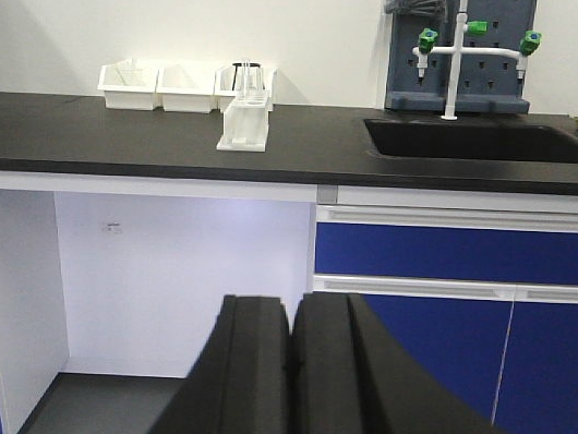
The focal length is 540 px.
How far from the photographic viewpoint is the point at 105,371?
1.560 meters

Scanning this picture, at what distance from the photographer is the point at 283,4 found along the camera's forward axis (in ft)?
5.174

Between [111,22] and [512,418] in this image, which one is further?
[111,22]

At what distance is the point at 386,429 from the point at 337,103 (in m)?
1.653

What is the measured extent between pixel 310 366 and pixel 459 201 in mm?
959

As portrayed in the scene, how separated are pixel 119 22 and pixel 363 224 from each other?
3.496ft

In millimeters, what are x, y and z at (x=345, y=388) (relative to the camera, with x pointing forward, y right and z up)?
(86, 9, -27)

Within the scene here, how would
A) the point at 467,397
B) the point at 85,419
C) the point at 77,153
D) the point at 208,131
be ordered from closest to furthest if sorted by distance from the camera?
the point at 77,153 → the point at 467,397 → the point at 208,131 → the point at 85,419

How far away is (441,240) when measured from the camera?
40.57 inches

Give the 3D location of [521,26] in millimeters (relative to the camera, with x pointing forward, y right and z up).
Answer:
(1549, 671, 550)

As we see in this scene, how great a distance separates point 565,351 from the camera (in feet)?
3.619

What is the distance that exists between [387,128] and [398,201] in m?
0.524

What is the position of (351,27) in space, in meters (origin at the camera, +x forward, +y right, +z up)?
(1.594, 0.187, 0.565)

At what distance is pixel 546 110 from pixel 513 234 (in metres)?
0.837

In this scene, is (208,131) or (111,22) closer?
(208,131)

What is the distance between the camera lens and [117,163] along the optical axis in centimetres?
98.2

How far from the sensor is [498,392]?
1140 mm

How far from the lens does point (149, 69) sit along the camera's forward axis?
1644mm

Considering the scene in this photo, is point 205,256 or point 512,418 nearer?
point 512,418

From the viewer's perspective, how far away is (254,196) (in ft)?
3.277

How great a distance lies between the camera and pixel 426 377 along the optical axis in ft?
0.277

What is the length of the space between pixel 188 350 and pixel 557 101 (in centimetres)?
132.9

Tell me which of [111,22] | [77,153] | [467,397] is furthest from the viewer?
[111,22]
